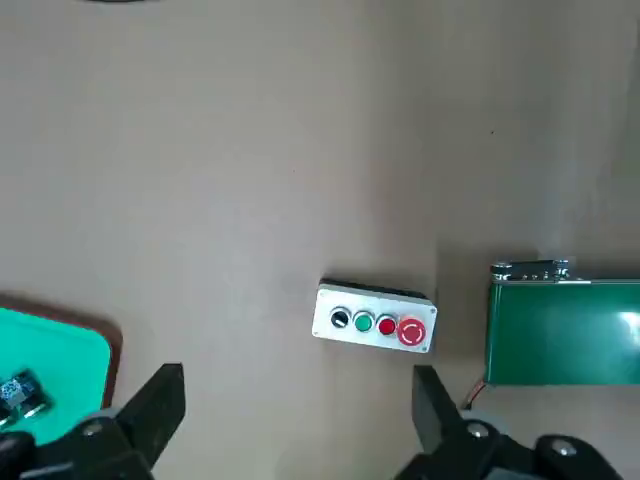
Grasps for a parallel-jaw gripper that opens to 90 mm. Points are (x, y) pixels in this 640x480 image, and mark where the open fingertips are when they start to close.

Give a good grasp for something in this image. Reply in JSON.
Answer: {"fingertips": [[379, 348], [387, 291]]}

